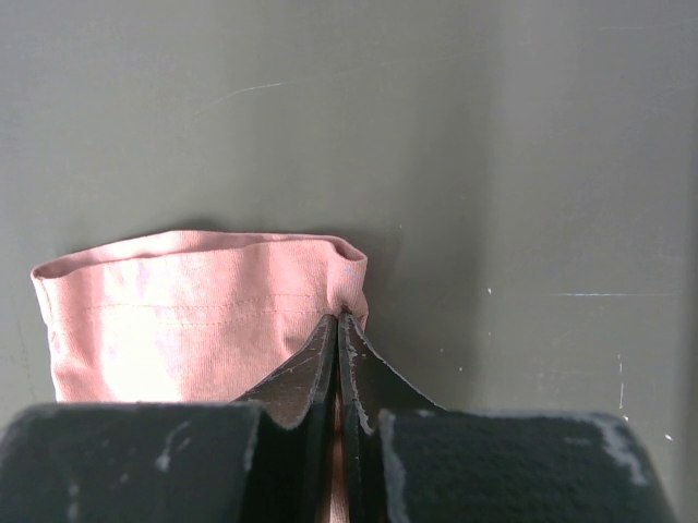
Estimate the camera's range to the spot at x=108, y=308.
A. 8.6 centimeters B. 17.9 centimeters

B.

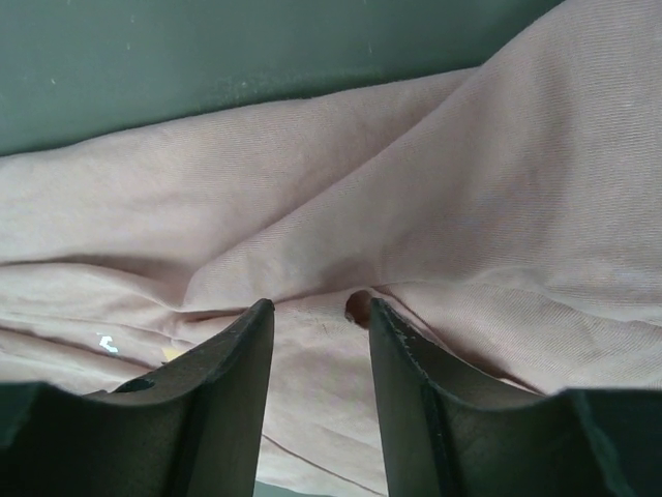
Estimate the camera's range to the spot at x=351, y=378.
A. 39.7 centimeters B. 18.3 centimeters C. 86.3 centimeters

B.

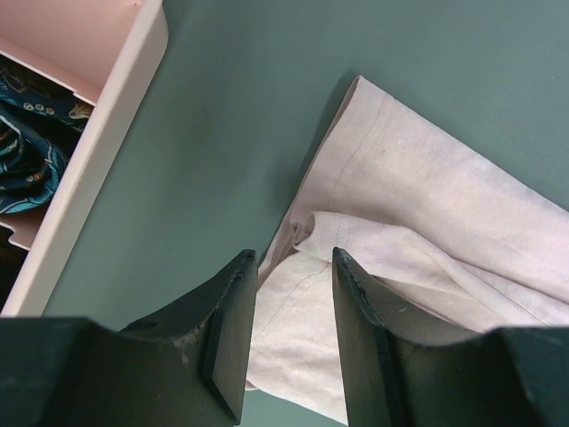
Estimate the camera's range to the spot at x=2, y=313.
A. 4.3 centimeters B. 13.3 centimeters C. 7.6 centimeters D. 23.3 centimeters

B.

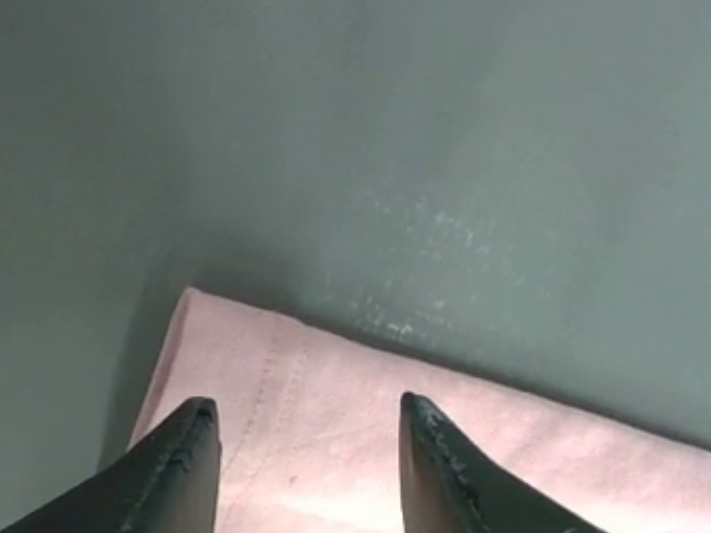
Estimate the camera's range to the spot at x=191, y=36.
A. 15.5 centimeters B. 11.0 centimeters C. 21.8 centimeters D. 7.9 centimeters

A.

